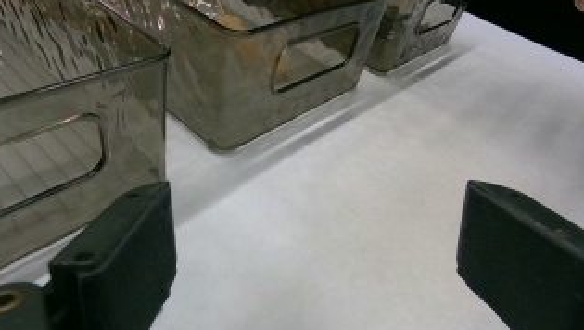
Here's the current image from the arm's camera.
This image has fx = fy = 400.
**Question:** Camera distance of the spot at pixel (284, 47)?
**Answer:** Maybe 8.7 inches.

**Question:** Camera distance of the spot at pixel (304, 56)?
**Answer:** Maybe 13.9 inches.

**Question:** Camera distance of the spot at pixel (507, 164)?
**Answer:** Maybe 11.6 inches.

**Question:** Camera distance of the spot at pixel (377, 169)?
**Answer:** Maybe 10.2 inches.

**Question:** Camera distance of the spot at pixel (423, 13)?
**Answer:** Maybe 13.6 inches.

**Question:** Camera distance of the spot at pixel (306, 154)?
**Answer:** Maybe 10.1 inches.

